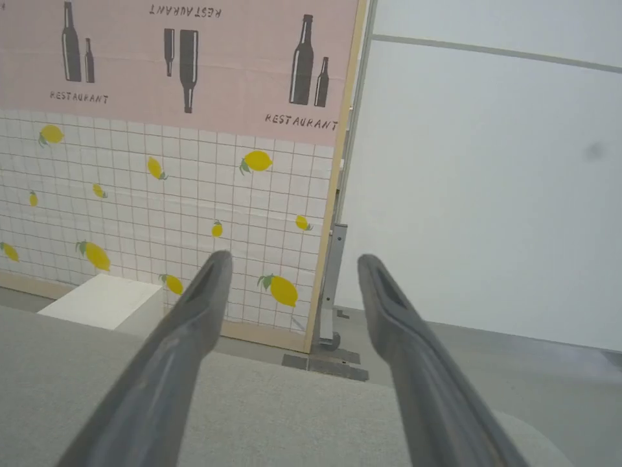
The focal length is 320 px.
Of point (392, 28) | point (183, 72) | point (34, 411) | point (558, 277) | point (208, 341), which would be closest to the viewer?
point (208, 341)

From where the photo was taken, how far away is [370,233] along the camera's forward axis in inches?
40.42

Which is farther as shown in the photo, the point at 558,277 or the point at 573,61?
the point at 558,277

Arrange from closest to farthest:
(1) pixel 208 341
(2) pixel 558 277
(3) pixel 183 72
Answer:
1. (1) pixel 208 341
2. (3) pixel 183 72
3. (2) pixel 558 277

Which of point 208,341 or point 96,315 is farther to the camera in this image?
point 96,315

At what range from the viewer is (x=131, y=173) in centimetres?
84.4

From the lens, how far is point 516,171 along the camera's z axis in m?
0.931

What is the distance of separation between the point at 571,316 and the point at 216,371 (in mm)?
1146

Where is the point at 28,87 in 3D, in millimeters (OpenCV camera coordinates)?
(-763, -395, 790)

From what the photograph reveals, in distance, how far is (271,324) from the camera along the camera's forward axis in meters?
0.952

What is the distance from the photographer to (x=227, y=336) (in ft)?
3.137

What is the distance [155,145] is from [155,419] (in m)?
0.884

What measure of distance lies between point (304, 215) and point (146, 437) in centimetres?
78.6

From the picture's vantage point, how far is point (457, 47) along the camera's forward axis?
0.845 meters

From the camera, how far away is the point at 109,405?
0.184 ft

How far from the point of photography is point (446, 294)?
1.071 metres

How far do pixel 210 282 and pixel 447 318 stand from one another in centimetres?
114.2

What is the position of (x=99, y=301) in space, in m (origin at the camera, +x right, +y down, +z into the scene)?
(-0.575, 0.188, 0.831)

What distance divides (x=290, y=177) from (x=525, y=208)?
26.93 inches

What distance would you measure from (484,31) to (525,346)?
101.9 centimetres

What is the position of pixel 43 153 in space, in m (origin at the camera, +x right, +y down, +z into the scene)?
(-0.765, -0.230, 0.849)

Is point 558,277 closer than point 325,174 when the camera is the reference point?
No

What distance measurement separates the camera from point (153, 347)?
7.0cm
